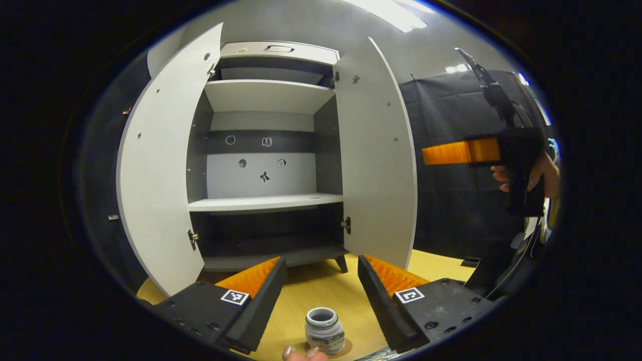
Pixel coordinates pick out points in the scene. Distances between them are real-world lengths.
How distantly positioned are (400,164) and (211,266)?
0.569 metres

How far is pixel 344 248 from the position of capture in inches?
19.86

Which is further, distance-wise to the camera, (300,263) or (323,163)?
(323,163)

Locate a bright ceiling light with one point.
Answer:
(385, 13)

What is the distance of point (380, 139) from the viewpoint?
34.3 centimetres

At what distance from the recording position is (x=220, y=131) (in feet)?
1.892

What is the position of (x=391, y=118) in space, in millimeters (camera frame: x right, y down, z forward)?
(157, -164, 303)

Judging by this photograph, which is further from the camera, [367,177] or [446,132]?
[446,132]

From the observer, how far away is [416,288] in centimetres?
6.5

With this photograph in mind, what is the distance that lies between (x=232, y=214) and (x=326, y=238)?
0.404m

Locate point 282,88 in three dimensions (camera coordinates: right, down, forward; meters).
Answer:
(-0.141, -0.396, 0.486)

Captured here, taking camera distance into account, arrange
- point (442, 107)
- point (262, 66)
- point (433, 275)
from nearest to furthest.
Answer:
point (433, 275)
point (262, 66)
point (442, 107)

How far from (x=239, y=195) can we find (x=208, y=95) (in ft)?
1.613

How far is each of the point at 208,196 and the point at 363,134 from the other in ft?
2.123

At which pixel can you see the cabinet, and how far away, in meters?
(266, 150), 0.664 meters

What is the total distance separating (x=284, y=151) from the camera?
2.288 feet

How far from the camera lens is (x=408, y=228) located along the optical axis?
0.910 ft

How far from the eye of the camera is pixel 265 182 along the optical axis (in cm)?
66.7

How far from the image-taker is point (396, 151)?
0.302 metres
